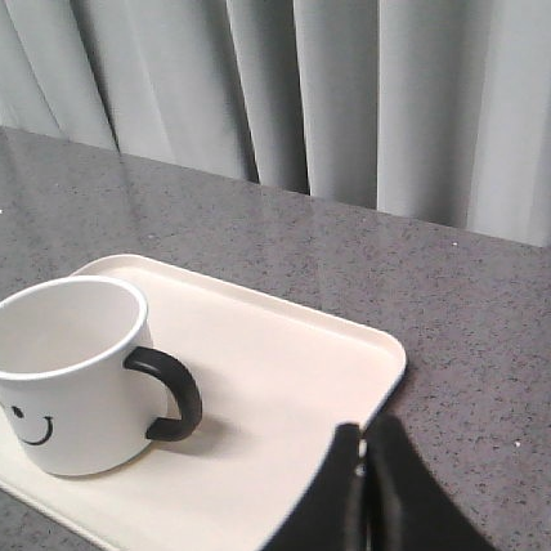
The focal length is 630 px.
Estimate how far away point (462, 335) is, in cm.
48.5
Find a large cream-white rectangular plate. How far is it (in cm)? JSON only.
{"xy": [285, 370], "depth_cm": 45.3}
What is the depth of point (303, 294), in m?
0.53
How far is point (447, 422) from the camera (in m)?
0.41
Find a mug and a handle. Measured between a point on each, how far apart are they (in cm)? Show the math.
Mug: pixel (65, 354), depth ≈ 40.7 cm
Handle: pixel (148, 361), depth ≈ 34.9 cm
Offset in the image plane ≈ 7.2 cm
Depth offset = 40.7 − 34.9 = 5.8 cm
Straight-line distance = √(offset in the image plane² + depth offset²) = √(7.2² + 5.8²) = 9.2 cm
